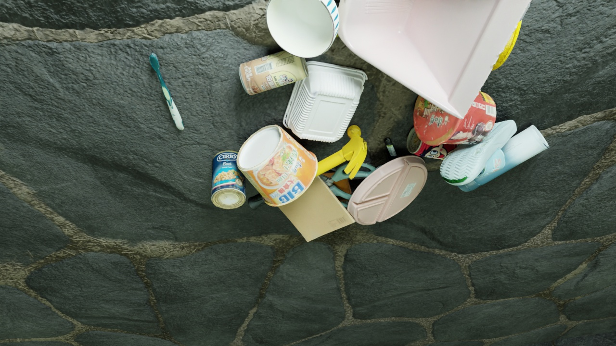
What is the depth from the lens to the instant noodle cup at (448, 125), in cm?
88.2
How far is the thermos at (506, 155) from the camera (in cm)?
106.2
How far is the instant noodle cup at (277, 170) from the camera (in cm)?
93.0
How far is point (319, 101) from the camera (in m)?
0.846
